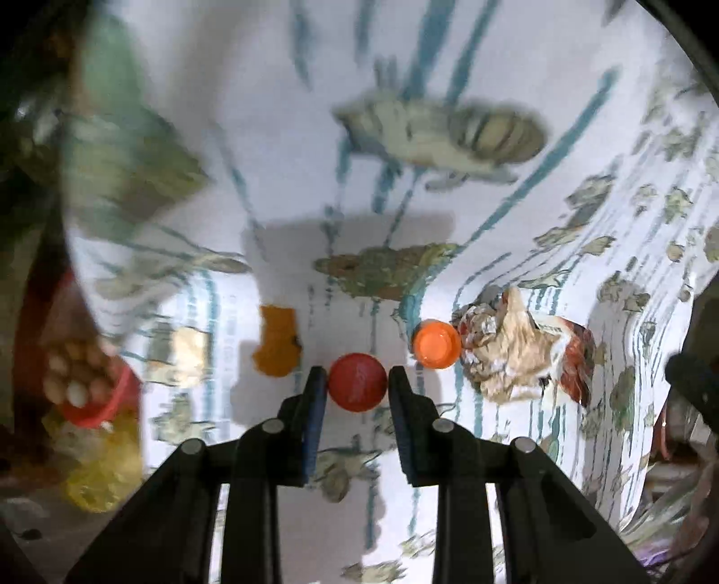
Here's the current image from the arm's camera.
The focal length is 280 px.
**Question:** After a horizontal flip of the picture, would the orange cap seen at (437, 343) sit further to the right or left than the orange scrap seen at (276, 341)?
**Answer:** left

**Question:** If the image were flipped left-to-right, on which side of the pale scrap seen at (188, 354) would the orange cap seen at (437, 343) be, right or left?
**Answer:** left

**Question:** If an object sitting exactly at the photo's centre swapped places with the pale scrap seen at (188, 354), which way would the pale scrap seen at (188, 354) move, right or left?
**Answer:** right

